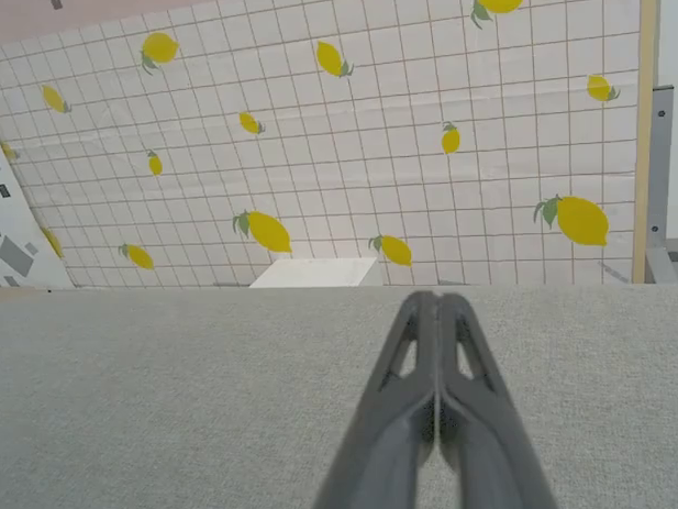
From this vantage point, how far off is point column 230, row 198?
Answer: 109.9cm.
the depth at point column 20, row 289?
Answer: 149.3cm.
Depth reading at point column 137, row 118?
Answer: 109.0cm.
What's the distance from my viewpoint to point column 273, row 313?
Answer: 45.6cm.
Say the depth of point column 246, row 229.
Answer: 111.9cm.
